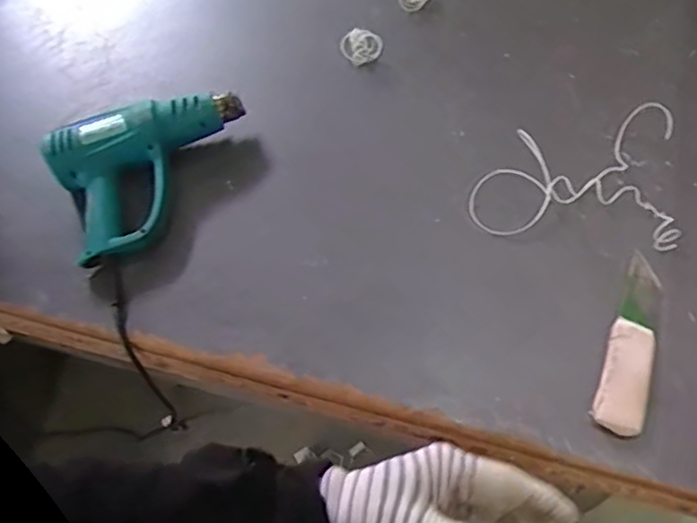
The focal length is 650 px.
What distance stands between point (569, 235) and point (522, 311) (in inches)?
3.99

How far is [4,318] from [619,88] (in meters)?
0.811

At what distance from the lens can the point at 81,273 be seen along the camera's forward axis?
28.72 inches

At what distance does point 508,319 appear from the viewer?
732mm

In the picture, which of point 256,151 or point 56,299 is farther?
point 256,151

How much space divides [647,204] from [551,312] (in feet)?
0.546

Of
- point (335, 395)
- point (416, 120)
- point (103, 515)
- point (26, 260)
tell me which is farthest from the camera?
point (416, 120)

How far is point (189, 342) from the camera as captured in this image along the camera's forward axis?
702 mm

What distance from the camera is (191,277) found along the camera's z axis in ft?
2.363

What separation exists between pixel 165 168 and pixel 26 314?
0.227 m

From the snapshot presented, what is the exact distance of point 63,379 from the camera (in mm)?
1388

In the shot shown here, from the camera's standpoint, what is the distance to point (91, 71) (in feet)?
2.755

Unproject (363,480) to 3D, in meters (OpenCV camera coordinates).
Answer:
(0.009, 0.133, 0.396)

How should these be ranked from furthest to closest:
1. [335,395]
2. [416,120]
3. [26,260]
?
[416,120]
[26,260]
[335,395]

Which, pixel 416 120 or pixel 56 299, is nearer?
pixel 56 299

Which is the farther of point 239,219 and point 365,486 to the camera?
point 239,219

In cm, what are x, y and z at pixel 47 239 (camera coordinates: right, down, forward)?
(-35.2, -2.6, 76.2)

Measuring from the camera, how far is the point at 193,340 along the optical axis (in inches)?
27.61

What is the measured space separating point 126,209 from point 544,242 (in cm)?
47.8

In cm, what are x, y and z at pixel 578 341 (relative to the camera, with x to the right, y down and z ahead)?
(25.4, 8.8, 71.7)

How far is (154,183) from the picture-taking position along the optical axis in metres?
0.758

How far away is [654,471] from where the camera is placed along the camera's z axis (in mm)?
618

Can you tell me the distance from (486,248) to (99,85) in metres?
0.535
